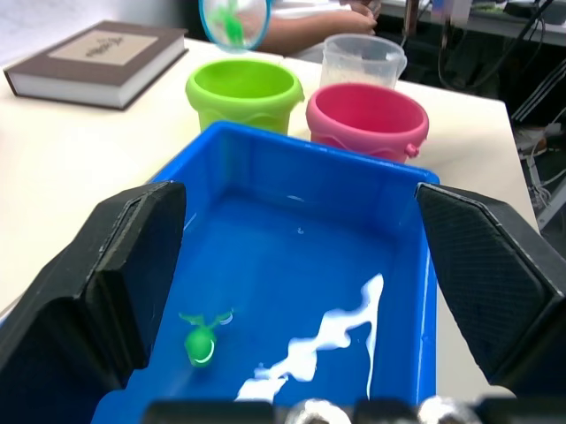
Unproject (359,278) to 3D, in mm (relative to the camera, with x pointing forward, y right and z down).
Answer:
(264, 58, 51)

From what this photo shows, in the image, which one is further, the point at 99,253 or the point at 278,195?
the point at 278,195

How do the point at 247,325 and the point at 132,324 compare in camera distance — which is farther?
the point at 247,325

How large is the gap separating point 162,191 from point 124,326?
0.030 m

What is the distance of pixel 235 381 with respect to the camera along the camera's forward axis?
0.646 feet

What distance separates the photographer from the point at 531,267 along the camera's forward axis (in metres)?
0.058

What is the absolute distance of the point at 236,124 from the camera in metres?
0.291

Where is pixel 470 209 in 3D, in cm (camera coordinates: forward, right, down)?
(7.2, 4.0, 0.0)

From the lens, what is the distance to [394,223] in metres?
0.283

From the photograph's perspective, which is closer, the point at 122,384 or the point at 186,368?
the point at 122,384

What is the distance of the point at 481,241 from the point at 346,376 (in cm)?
16.6

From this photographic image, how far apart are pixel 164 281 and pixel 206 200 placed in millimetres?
228

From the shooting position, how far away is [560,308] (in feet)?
0.175

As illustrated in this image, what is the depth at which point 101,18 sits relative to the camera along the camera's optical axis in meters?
0.715

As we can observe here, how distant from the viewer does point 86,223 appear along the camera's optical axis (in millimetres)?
65

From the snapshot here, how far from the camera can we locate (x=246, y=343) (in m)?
0.215

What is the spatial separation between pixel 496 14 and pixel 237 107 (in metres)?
1.021

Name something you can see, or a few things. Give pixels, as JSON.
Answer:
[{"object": "clear cup", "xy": [364, 60]}]
